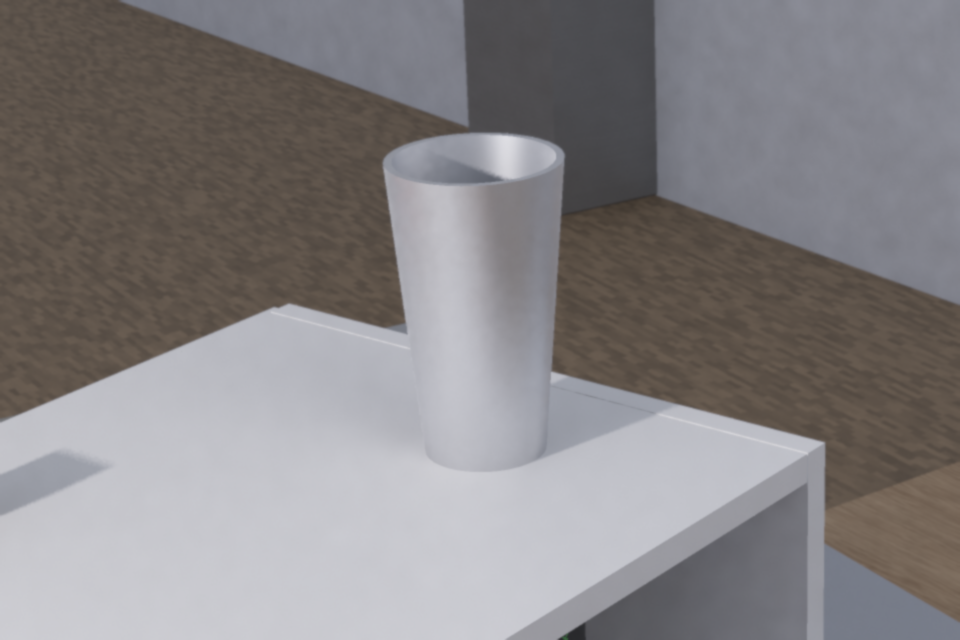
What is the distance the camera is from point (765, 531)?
0.984 m

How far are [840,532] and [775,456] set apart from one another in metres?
0.983

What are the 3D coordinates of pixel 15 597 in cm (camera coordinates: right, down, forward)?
(-15.8, 9.4, 87.3)

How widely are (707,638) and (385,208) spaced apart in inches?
126.18

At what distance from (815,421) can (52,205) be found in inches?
60.88

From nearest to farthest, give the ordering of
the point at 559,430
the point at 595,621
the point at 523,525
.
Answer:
1. the point at 523,525
2. the point at 559,430
3. the point at 595,621

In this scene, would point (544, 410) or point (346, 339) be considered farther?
point (346, 339)

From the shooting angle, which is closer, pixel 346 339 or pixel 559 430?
pixel 559 430

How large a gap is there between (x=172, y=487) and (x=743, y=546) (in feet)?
0.725

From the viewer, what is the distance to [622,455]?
0.966 meters

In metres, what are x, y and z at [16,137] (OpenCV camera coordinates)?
(-0.844, -0.333, 4.680)

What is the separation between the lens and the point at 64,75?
5.082 meters

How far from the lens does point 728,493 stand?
930 millimetres

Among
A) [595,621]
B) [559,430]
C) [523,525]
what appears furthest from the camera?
[595,621]

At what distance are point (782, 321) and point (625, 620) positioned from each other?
2.625 meters

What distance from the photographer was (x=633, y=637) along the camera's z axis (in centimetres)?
104.5

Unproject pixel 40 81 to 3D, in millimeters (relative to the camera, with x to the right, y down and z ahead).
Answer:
(-863, -469, 5046)

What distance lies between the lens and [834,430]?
3.268 m

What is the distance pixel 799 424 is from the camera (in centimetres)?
329.1

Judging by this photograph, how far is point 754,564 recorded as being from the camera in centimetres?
99.3

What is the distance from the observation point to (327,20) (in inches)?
194.85

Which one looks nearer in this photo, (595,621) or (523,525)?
(523,525)

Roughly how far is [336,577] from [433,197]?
14.0 centimetres
